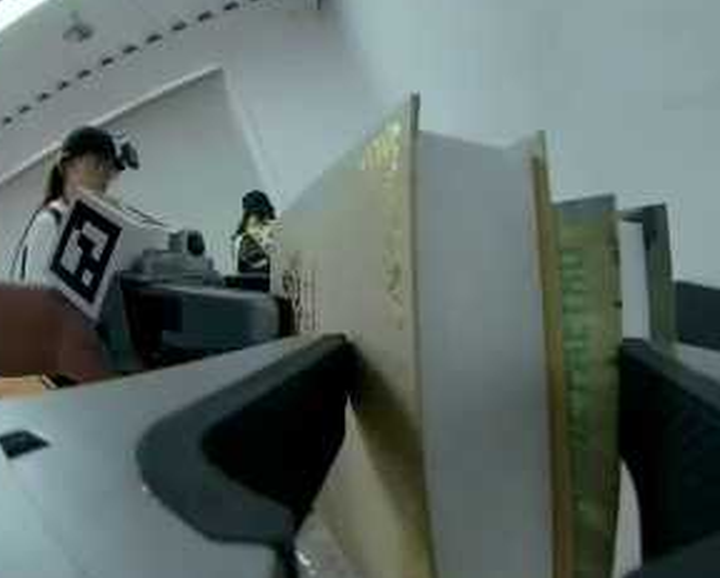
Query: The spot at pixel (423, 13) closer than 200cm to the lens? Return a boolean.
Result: True
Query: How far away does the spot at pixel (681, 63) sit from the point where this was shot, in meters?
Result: 0.274m.
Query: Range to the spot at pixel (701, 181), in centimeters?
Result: 34.4cm.
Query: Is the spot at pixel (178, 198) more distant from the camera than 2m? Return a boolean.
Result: True
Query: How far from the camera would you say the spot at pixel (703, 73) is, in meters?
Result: 0.253m.
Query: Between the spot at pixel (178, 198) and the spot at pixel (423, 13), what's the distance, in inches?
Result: 119.0in.
